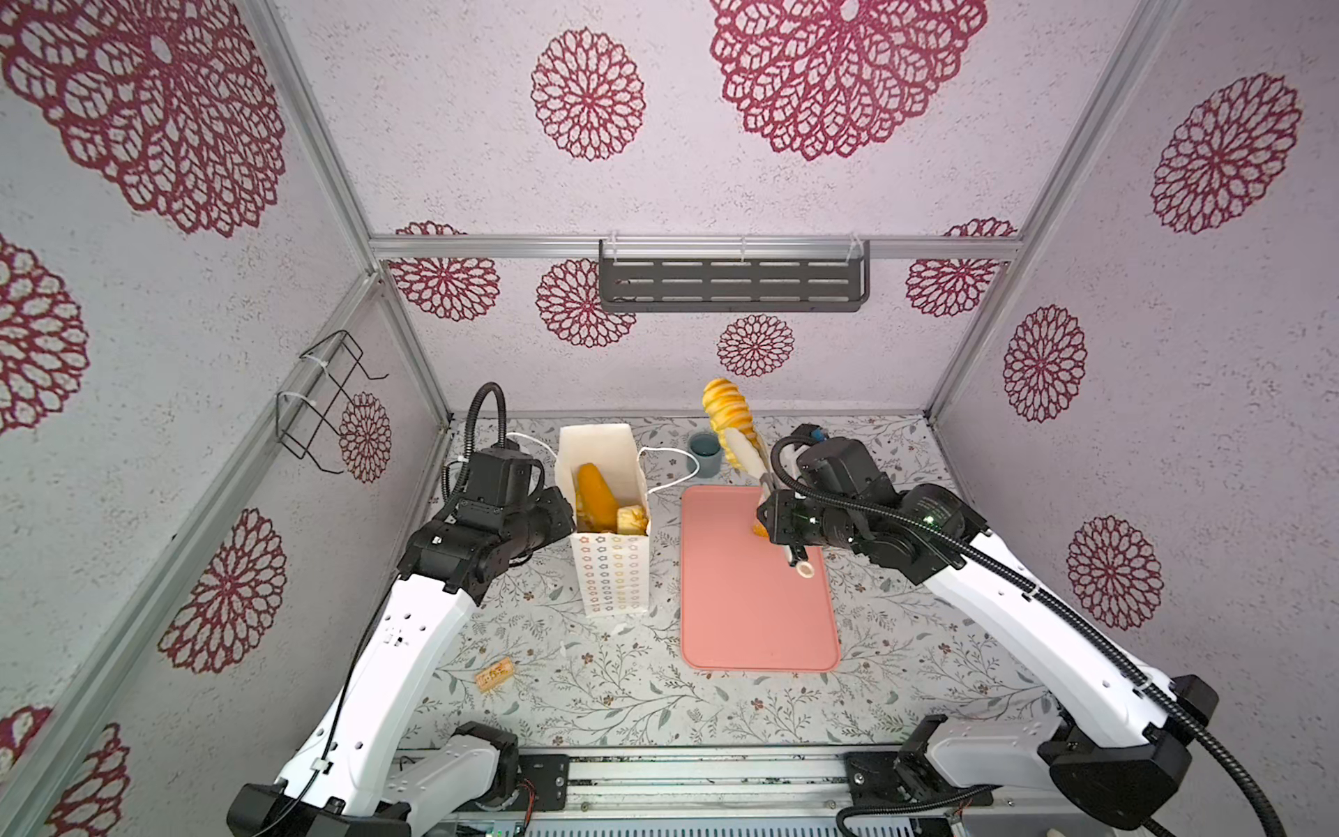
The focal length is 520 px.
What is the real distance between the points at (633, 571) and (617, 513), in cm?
9.4
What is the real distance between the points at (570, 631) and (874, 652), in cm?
52.4
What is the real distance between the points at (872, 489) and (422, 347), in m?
0.996
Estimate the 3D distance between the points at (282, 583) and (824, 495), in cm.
77.8
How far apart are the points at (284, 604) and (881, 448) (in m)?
1.156
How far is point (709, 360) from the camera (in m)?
1.181
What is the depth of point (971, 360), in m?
1.131
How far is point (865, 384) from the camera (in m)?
1.235
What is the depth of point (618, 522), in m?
0.810
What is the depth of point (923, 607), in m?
0.933
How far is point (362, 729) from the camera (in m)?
0.400
